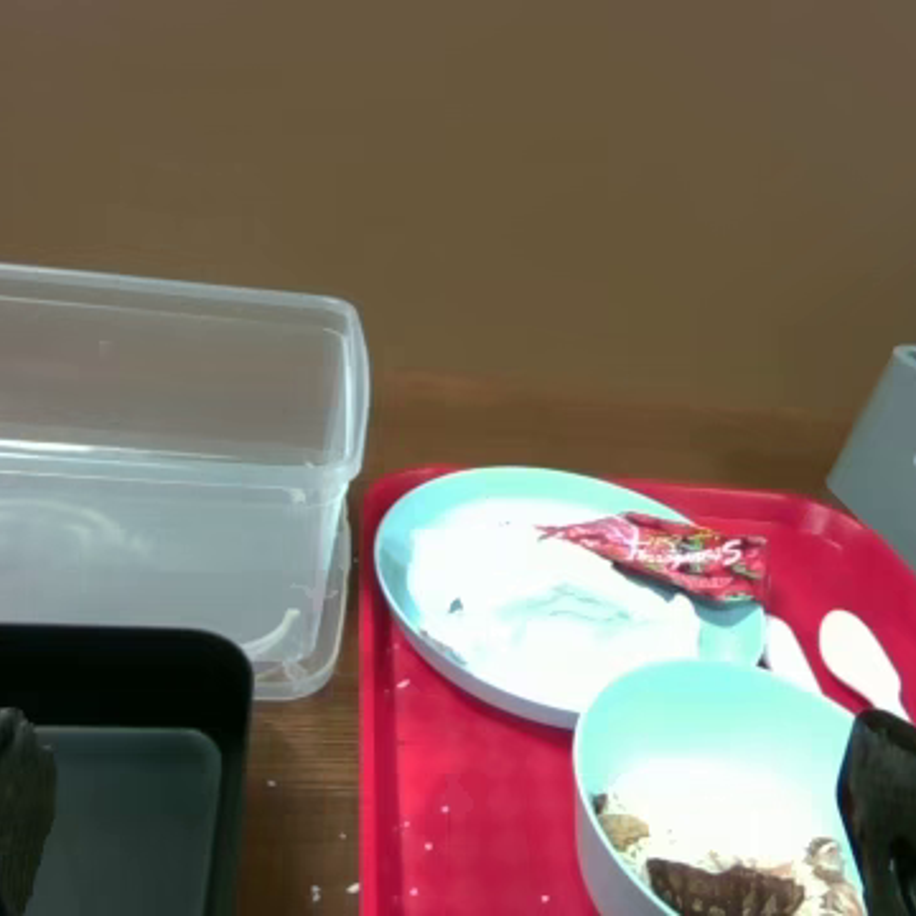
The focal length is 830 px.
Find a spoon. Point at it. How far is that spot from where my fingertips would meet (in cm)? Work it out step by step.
Where the fingertips would meet: pixel (438, 753), depth: about 9.5 cm
Spoon: pixel (848, 647), depth: about 38.6 cm
Ahead = object depth - fingertip depth = 38.6 - 9.5 = 29.1 cm
Right of the fingertips: about 19.0 cm
Down from the fingertips: about 5.4 cm
Total distance = sqrt(ahead^2 + right^2 + down^2) = sqrt(29.1^2 + 19.0^2 + 5.4^2) = 35.2 cm
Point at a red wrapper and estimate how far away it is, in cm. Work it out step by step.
Pixel: (690, 558)
Edges: (540, 531), (764, 574)
Span in the image = sqrt((764 - 540)^2 + (574 - 531)^2) = 228 px
Physical span: about 11.2 cm
Distance = focal length * physical span / span in the image = 830 * 11.2 / 228 = 40.8 cm
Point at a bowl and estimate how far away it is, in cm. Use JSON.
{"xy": [703, 723], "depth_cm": 31.0}
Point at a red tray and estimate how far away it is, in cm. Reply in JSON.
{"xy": [464, 767], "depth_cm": 30.7}
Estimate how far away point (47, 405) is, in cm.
43.7
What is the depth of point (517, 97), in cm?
54.3
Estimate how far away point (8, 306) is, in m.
0.409
